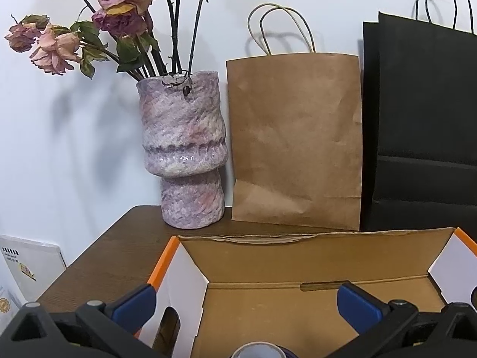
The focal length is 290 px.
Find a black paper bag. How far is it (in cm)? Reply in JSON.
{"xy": [442, 90], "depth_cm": 29.5}
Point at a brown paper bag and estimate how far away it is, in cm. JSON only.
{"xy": [294, 106], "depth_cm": 39.5}
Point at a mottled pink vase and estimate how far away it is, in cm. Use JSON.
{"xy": [184, 130], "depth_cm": 37.6}
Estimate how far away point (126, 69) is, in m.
0.35
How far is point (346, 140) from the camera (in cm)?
39.4
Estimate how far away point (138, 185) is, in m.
0.58
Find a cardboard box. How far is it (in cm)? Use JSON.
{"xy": [232, 292], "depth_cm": 31.7}
